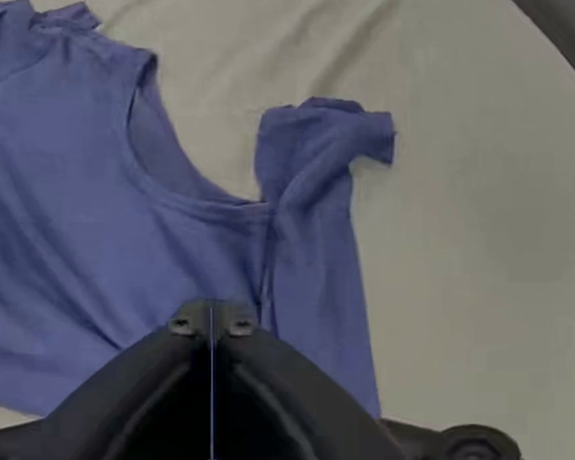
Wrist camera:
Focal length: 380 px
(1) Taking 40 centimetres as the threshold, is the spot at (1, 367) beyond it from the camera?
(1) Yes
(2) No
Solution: 2
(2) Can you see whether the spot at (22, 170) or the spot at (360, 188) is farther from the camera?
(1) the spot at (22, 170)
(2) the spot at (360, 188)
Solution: 2
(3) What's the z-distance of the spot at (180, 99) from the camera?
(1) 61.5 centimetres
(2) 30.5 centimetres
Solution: 2
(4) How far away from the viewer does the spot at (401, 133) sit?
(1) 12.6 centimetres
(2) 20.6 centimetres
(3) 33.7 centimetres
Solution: 3
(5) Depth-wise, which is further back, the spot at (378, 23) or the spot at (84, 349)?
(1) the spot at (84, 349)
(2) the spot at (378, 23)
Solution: 2
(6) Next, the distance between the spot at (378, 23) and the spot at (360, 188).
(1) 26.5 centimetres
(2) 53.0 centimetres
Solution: 1
